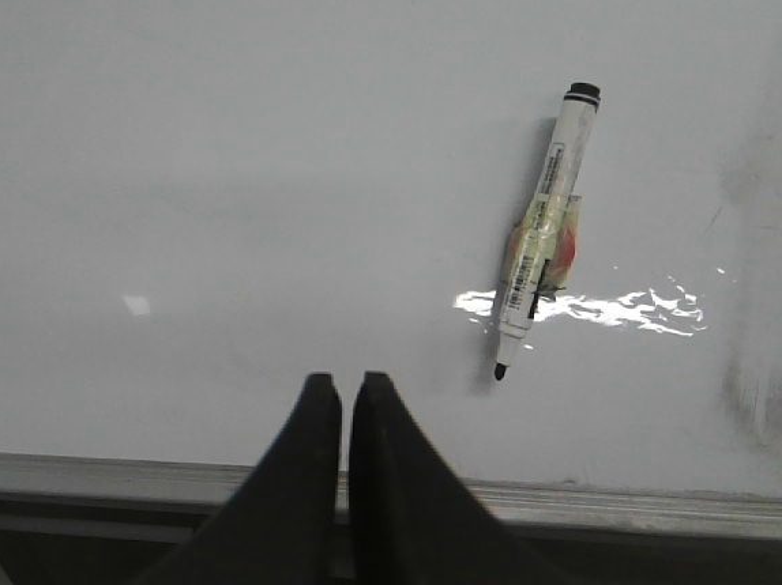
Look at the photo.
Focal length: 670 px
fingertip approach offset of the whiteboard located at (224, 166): 23 cm
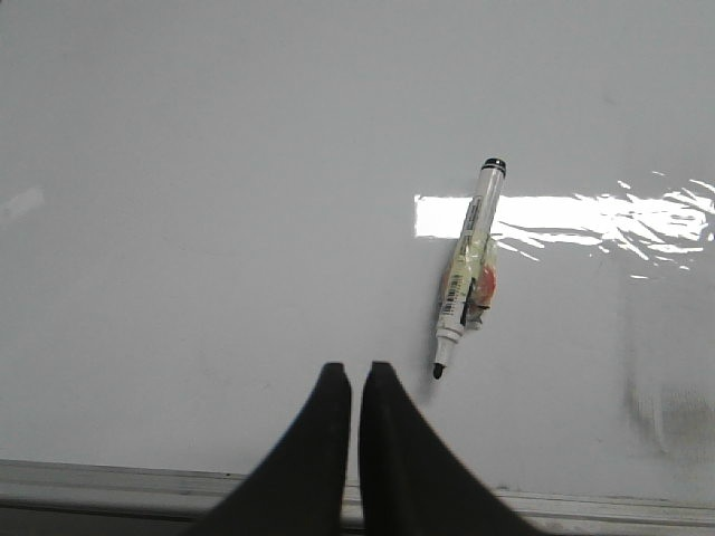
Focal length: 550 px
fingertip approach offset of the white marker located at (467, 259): 19 cm
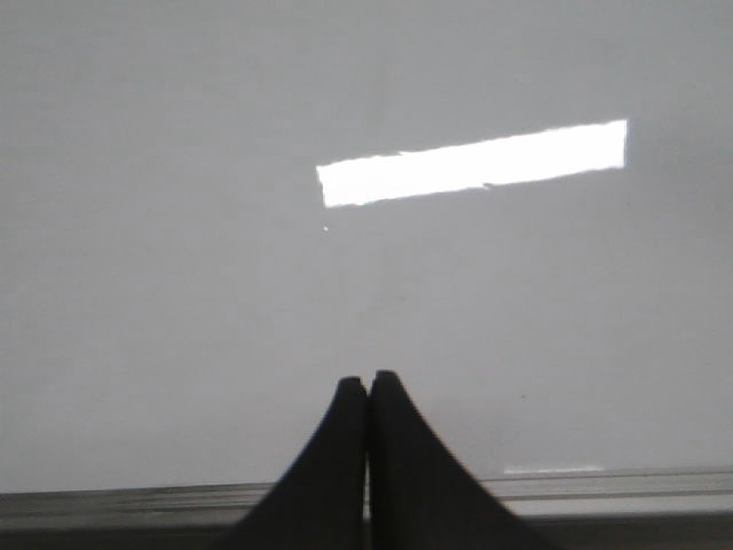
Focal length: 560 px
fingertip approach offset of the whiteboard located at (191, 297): 19 cm
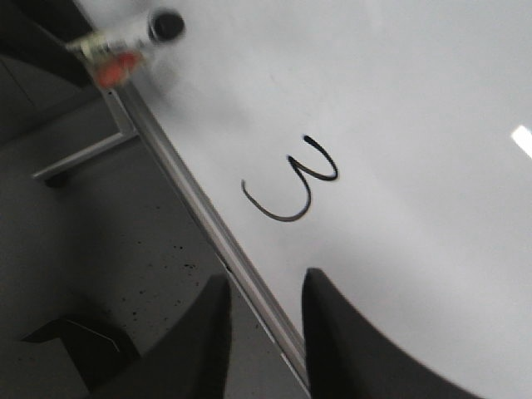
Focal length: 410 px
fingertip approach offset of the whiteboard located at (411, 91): 13 cm
